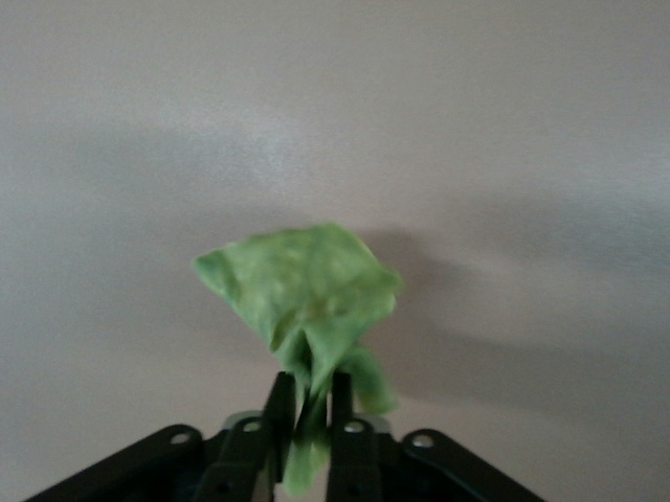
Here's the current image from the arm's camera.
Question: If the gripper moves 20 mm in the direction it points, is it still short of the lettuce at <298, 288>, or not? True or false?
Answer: false

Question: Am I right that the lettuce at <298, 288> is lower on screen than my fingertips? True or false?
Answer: false

